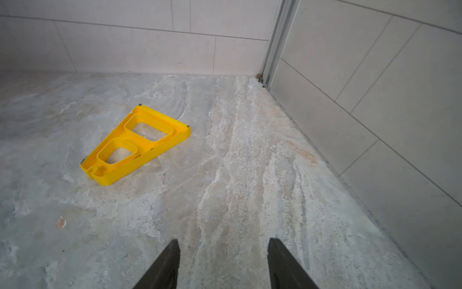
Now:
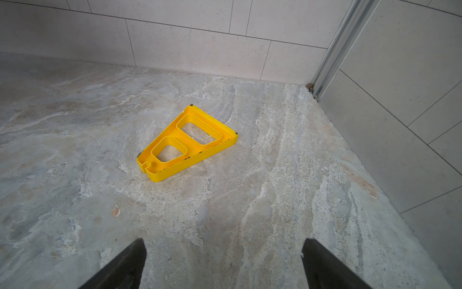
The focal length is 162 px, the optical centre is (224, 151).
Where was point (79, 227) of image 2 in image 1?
[16, 248]
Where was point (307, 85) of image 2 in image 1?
[256, 76]
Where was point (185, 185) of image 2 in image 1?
[139, 183]
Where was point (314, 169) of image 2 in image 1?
[264, 148]
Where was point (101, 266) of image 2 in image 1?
[47, 281]
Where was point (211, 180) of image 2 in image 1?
[166, 174]
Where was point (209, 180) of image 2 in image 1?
[164, 174]
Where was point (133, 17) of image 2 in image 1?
[62, 18]
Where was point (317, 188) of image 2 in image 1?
[267, 164]
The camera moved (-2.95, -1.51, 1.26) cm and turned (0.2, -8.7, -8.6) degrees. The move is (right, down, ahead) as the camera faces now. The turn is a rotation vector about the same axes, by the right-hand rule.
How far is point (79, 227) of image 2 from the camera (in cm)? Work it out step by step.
Same point in image 1: (16, 248)
Lens distortion: small, but non-square pixels can throw off triangulation
Depth ~ 15.5 cm
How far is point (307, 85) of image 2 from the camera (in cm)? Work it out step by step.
Same point in image 1: (256, 76)
Lens distortion: small, but non-square pixels can throw off triangulation
Depth ~ 45.8 cm
